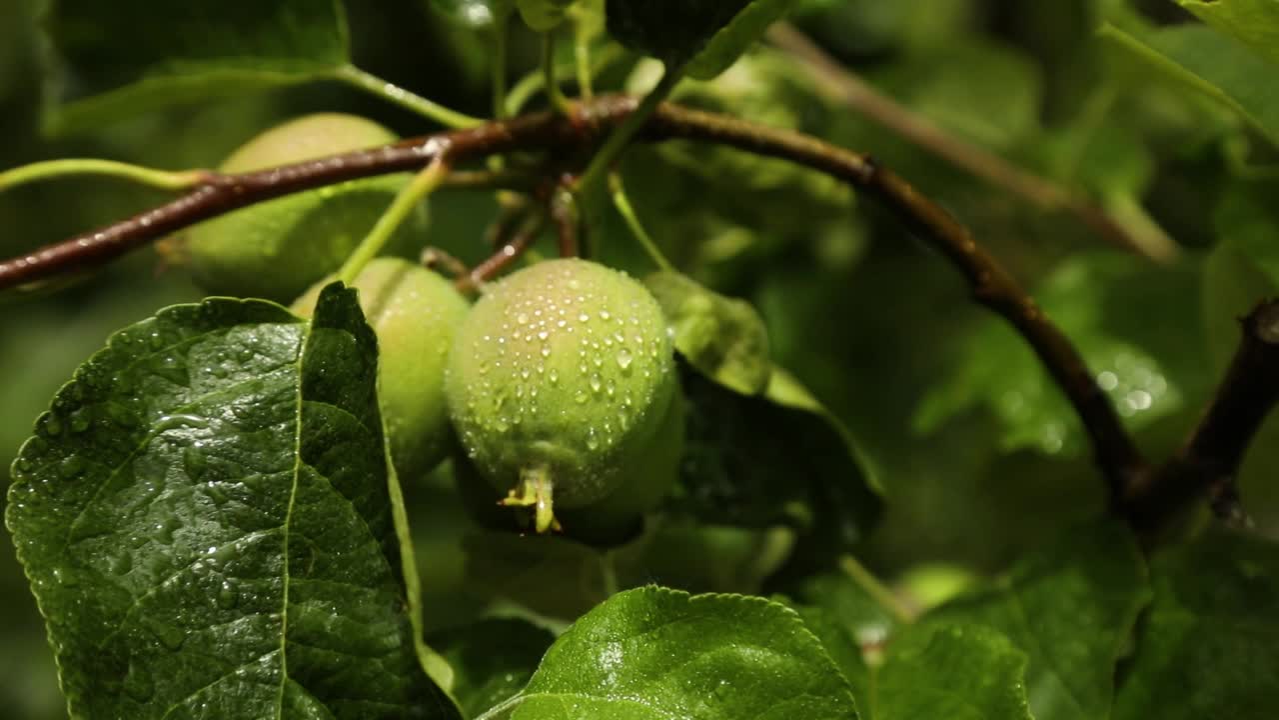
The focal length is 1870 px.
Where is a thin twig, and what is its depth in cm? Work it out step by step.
Position in the image: (963, 150)
Endpoints: (771, 39), (1170, 258)
Span in the image = sqrt((1170 - 771)^2 + (258 - 39)^2) = 455 px
True span ≈ 10.1 cm
Depth = focal length * true span / span in the image = 1870 * 10.1 / 455 = 41.5 cm
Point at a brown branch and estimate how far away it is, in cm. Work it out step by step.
Position in the image: (957, 251)
Endpoints: (669, 105), (1145, 463)
Span in the image = sqrt((1145 - 669)^2 + (463 - 105)^2) = 596 px
True span ≈ 8.8 cm
Depth = focal length * true span / span in the image = 1870 * 8.8 / 596 = 27.6 cm
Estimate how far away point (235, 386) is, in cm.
23.6
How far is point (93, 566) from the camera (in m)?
0.23
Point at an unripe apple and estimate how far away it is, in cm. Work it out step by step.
Position in the image: (568, 392)
Endpoints: (533, 267), (609, 513)
Span in the image = sqrt((609 - 533)^2 + (513 - 267)^2) = 257 px
True span ≈ 3.3 cm
Depth = focal length * true span / span in the image = 1870 * 3.3 / 257 = 24.0 cm
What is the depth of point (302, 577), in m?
0.23
